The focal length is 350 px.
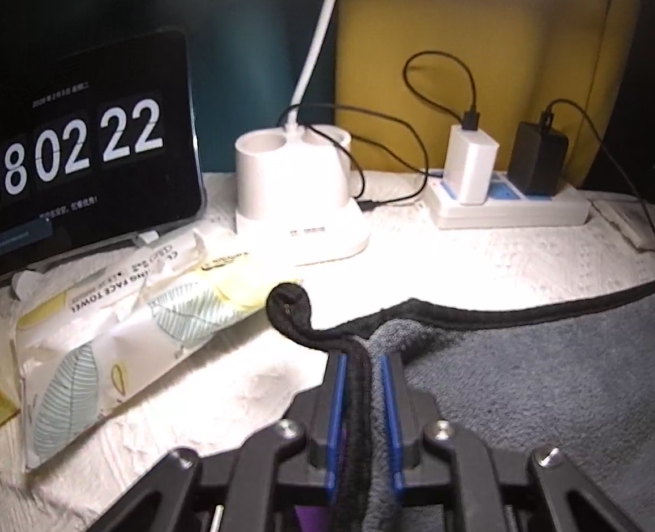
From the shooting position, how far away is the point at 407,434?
0.073 m

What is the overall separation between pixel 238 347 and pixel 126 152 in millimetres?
188

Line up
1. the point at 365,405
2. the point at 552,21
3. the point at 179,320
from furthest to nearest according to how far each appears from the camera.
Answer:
the point at 552,21 > the point at 179,320 > the point at 365,405

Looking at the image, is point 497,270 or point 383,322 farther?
point 497,270

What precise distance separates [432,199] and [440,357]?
0.634 feet

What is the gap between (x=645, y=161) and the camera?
32.2 cm

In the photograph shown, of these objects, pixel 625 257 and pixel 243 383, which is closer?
pixel 243 383

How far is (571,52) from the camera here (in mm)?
231

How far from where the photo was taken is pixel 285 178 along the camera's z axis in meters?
0.253

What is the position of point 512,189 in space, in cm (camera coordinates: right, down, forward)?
(17.9, -7.7, 30.0)

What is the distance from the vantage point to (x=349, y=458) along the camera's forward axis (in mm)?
92

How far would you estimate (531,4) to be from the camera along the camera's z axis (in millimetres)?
204

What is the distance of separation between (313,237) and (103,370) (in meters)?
0.174

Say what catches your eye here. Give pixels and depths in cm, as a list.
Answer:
- dark grey towel (578, 382): 12.1 cm
- tablet clock (80, 161): 22.7 cm

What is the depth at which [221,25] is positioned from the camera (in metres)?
0.236

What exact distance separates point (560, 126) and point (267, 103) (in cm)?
30.4

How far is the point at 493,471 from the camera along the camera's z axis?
5.9 centimetres

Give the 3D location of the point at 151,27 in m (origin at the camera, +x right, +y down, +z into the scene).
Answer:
(-0.164, -0.212, 0.227)
